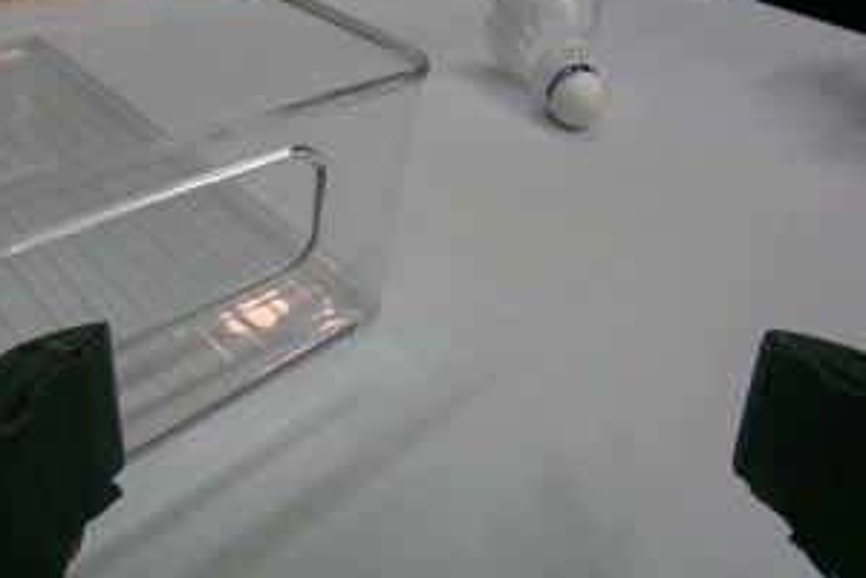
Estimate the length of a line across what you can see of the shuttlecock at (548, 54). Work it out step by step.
Real span: about 5.1 cm
Edge pixels: (492, 54), (590, 54)
Apparent span = 590 - 492 = 98 px
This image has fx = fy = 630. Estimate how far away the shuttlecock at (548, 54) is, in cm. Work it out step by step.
Distance = focal length * real span / apparent span = 630 * 5.1 / 98 = 32.8 cm
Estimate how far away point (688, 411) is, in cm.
17.9
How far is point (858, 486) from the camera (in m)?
0.071
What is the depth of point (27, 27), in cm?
30.9
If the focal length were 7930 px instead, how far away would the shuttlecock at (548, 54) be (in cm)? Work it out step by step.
Distance = focal length * real span / apparent span = 7930 * 5.1 / 98 = 412.7 cm
